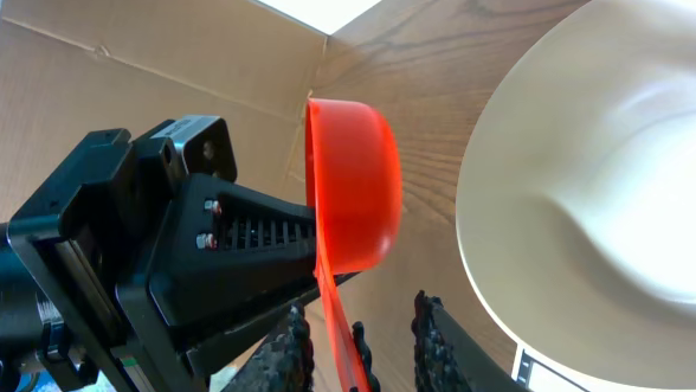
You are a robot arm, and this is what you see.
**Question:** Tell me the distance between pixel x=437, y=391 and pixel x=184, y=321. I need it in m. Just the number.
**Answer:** 0.084

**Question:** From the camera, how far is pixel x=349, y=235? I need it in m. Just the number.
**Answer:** 0.120

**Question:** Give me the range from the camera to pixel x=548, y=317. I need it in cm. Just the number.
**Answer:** 18.4

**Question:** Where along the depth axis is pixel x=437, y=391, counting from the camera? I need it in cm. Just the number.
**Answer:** 6.3

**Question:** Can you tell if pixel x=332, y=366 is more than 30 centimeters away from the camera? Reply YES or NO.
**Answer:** YES.

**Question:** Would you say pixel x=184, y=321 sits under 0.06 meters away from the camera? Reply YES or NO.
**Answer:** NO.

